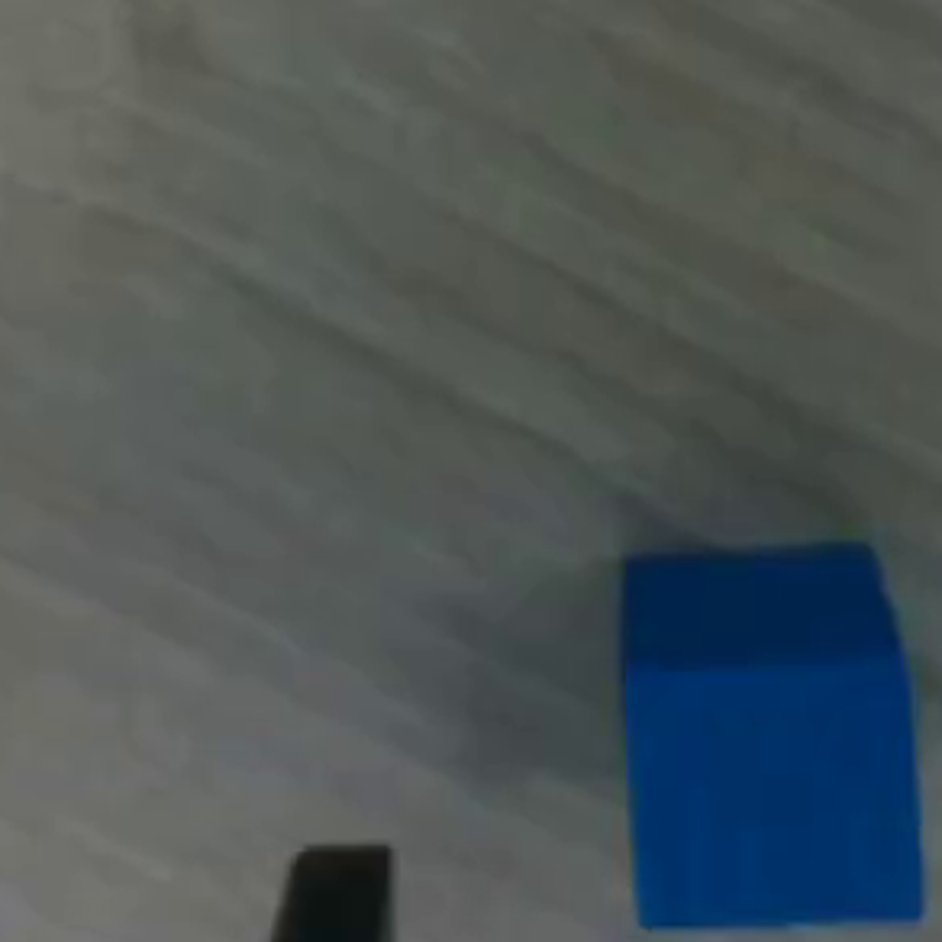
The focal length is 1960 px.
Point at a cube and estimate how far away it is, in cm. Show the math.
Pixel: (772, 795)
Edges: (626, 747), (912, 730)
Apparent span = √((912 - 626)² + (747 - 730)²) = 287 px
Physical span ≈ 2.5 cm
Depth = focal length × physical span / apparent span = 1960 × 2.5 / 287 = 17.1 cm
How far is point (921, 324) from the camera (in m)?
0.191
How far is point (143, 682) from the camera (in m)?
0.200
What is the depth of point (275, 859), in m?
0.204
